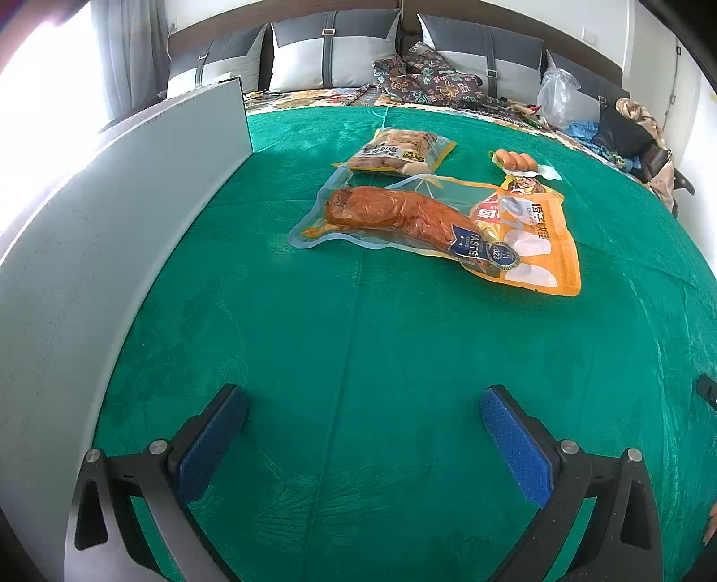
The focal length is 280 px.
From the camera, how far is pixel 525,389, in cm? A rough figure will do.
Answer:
11 centimeters
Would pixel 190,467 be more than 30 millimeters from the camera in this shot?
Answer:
yes
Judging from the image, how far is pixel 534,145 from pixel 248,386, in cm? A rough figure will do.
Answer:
49 centimeters
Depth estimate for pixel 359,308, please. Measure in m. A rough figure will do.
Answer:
0.14 meters
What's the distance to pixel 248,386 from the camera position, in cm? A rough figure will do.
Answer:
11 centimeters
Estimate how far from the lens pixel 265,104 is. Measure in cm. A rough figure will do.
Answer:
72 centimeters
